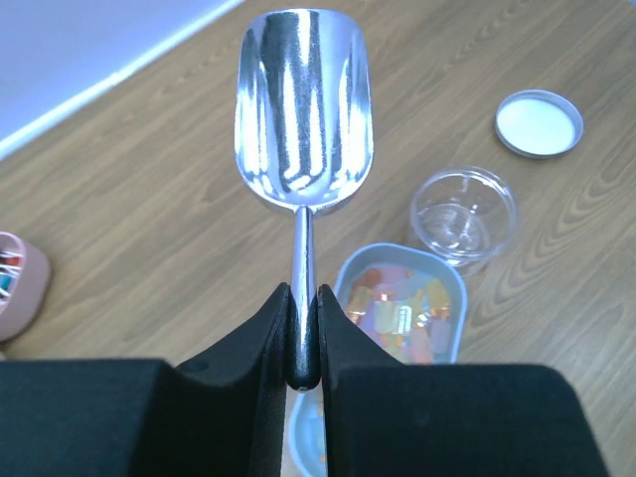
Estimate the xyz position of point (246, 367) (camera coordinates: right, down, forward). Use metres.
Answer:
(-0.014, 0.023, 0.073)

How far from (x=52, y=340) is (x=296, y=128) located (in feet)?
1.15

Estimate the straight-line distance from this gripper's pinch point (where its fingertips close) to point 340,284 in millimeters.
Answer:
178

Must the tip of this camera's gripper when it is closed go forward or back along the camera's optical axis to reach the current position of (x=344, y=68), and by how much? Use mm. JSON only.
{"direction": "forward", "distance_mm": 29}

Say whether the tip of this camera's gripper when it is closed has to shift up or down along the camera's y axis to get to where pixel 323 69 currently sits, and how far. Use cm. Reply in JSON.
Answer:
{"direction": "up", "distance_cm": 9.9}

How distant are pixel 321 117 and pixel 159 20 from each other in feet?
1.57

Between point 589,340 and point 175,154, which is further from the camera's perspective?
point 175,154

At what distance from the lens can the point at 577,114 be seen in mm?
403

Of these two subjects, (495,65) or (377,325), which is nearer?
(377,325)

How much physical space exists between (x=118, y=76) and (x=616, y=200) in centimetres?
60.5

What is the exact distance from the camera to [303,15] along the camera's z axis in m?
0.18

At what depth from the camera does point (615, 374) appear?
0.31 metres

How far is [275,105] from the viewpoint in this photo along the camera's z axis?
0.17 meters

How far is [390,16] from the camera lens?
1.676 feet

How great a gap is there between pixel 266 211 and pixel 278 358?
320mm

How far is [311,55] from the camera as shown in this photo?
179 millimetres

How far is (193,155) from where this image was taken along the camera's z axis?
0.45 meters

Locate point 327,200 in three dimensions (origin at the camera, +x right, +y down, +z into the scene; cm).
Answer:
(0.3, -1.7, 15.9)

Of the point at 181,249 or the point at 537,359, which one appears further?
the point at 181,249

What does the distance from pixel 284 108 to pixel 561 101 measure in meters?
0.38

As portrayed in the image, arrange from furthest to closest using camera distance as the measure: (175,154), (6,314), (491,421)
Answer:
1. (175,154)
2. (6,314)
3. (491,421)

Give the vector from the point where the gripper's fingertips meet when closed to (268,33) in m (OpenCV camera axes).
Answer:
(-0.018, -0.117, 0.032)

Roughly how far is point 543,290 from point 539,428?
36.1 centimetres

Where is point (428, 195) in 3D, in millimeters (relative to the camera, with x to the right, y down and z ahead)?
(110, -49, 394)

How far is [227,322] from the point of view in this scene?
1.179 ft

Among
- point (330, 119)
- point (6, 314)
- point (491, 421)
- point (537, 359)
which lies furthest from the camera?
point (6, 314)

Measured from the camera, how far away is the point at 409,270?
0.35 metres
